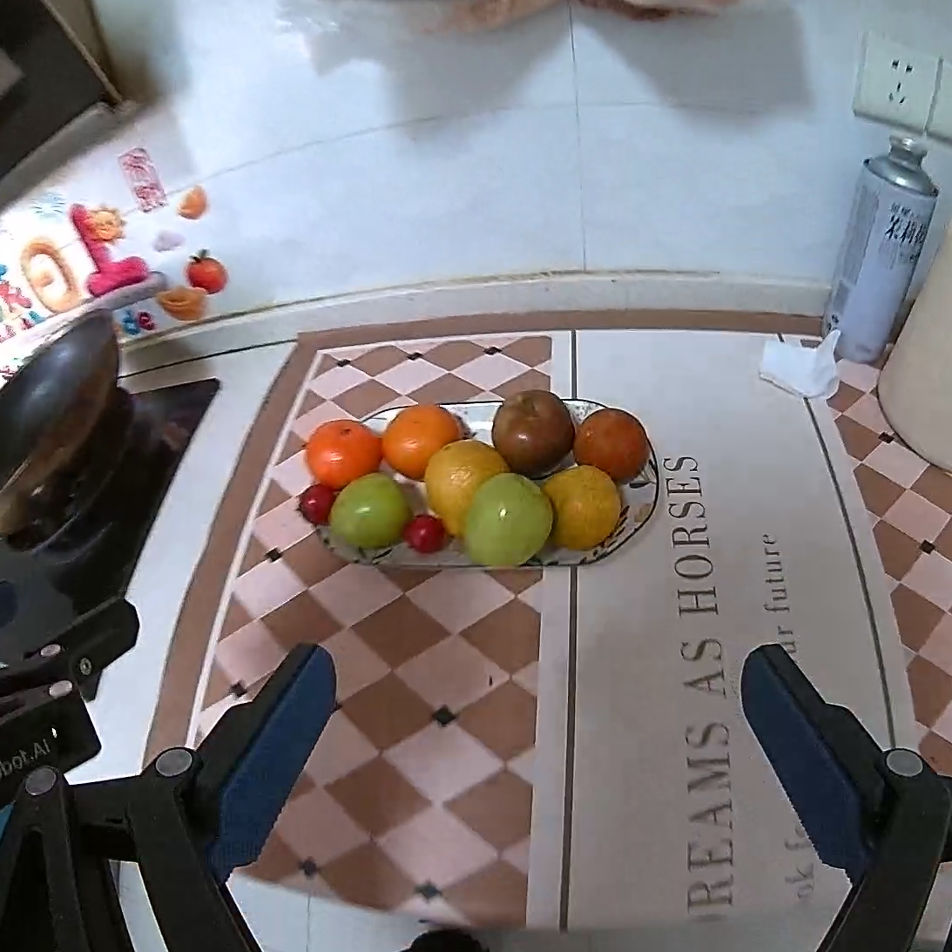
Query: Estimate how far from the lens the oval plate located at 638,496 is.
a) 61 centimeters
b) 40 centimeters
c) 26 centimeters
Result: b)
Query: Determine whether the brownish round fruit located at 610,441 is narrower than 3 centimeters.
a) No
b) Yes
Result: a)
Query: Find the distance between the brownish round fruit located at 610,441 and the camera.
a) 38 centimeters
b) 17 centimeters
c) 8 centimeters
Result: a)
